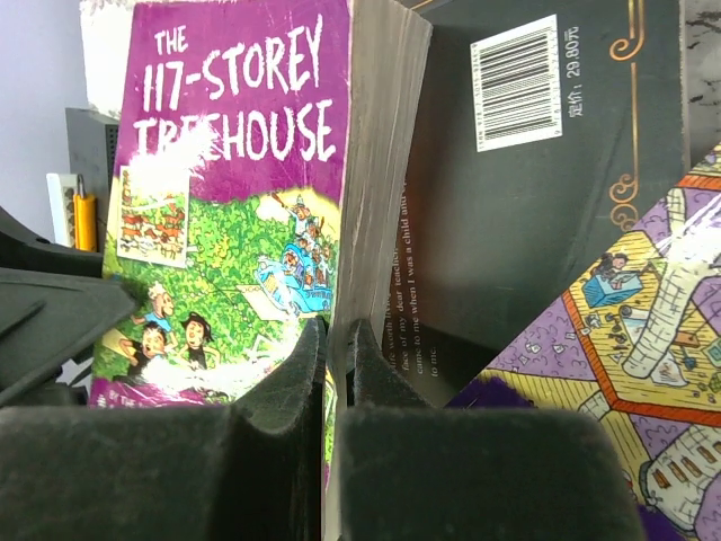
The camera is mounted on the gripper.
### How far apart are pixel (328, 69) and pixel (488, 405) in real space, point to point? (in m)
0.106

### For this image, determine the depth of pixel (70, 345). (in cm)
17.8

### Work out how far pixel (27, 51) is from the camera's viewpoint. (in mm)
503

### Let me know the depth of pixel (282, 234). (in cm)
14.0

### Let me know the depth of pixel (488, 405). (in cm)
13.1

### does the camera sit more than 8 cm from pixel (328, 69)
yes

